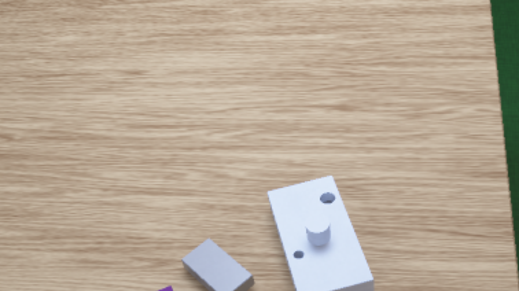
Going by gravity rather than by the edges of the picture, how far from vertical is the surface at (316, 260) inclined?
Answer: approx. 90 degrees
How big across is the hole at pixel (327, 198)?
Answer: approx. 1.7 centimetres
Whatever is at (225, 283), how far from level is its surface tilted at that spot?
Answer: approx. 0 degrees
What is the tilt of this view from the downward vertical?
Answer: approx. 47 degrees
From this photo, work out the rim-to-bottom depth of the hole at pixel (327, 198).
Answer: approx. 1.4 centimetres
